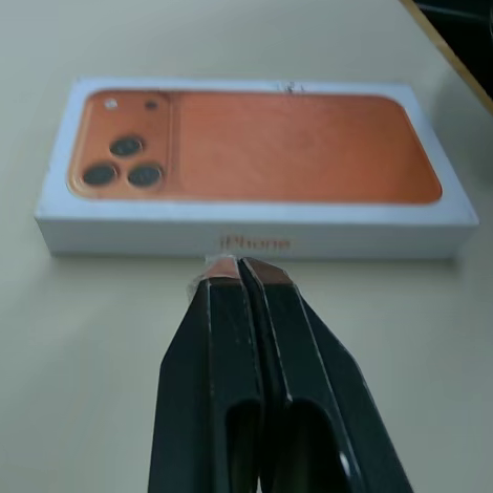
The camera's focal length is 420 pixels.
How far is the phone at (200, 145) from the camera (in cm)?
18.3
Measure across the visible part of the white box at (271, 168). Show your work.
True span ≈ 16.8 cm
Endpoints: (49, 165), (453, 171)
Span in pixels = √((453 - 49)² + (171 - 165)²) = 404 px
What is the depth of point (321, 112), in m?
0.19
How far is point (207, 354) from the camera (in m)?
0.06
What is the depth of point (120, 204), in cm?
15.7
